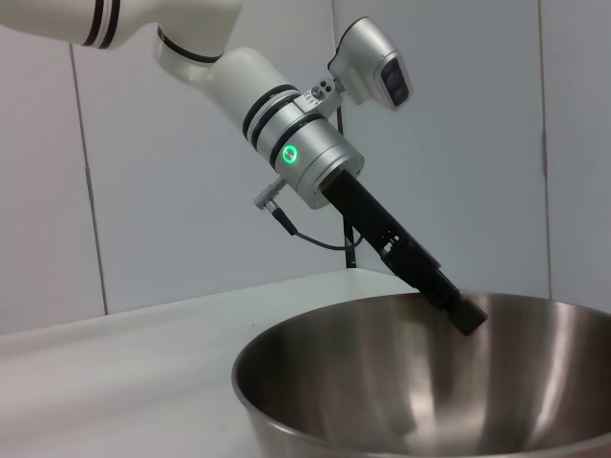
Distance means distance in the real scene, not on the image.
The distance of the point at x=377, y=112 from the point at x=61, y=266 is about 50.9 cm.
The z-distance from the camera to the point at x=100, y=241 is 81.6 cm.
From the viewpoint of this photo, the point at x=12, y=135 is 74.6 cm away.
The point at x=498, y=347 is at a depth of 38.2 cm.
